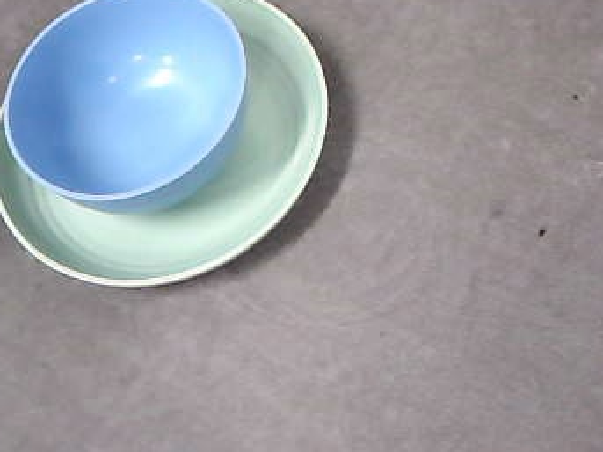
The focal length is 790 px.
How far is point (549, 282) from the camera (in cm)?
39.2
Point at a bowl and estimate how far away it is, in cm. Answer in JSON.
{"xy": [125, 94], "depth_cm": 47.2}
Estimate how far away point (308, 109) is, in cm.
44.7
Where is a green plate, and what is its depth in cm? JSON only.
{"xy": [148, 248], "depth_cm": 44.1}
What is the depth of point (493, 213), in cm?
41.1
